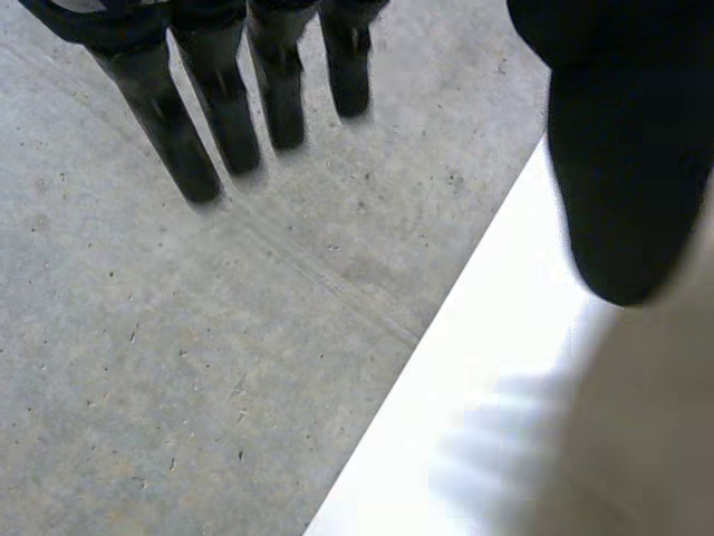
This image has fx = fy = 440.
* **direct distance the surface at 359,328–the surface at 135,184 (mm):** 295
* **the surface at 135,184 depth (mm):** 474
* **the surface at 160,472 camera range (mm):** 427
